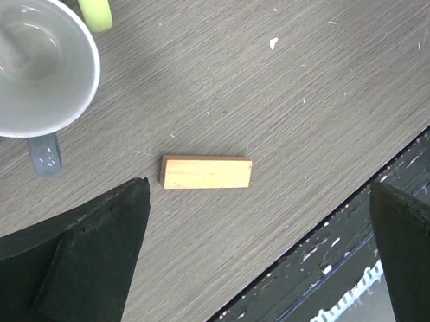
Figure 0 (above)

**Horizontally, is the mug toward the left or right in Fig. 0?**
left

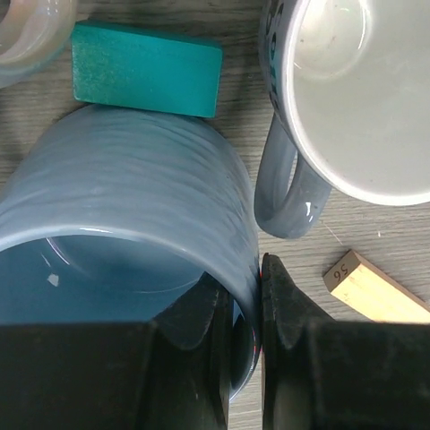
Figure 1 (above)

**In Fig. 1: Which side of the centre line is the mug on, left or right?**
right

